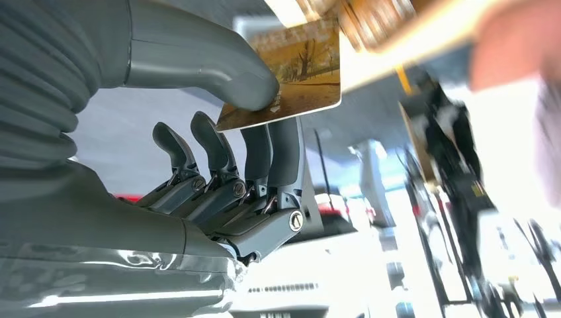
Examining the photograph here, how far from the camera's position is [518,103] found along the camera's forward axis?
500 mm
